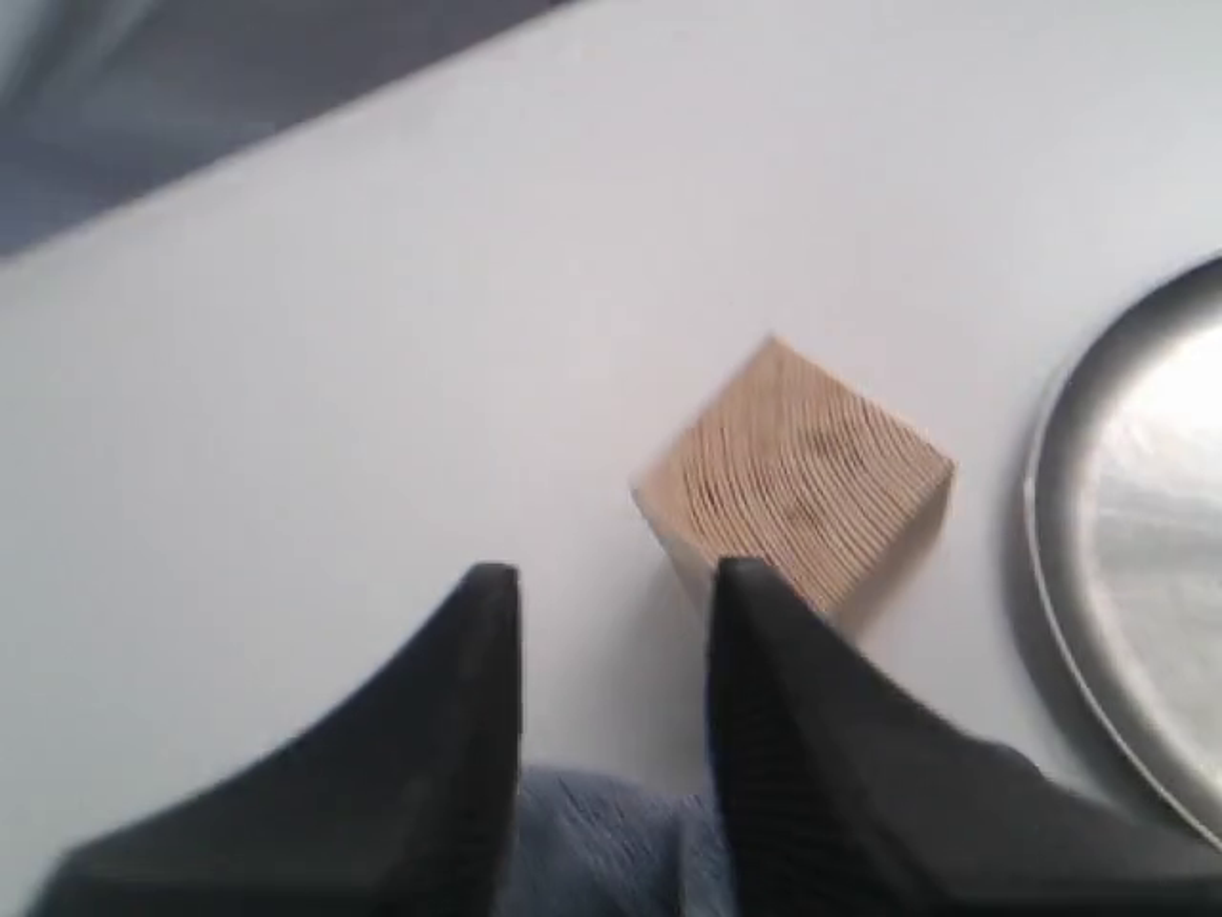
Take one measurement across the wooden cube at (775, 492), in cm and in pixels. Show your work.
Actual size ≈ 10.1 cm
Edge pixels: (690, 424), (894, 587)
Size in the image = √((894 - 690)² + (587 - 424)²) = 261 px
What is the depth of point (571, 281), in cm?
49.1
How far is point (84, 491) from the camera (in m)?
0.521
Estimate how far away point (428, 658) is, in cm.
9.4
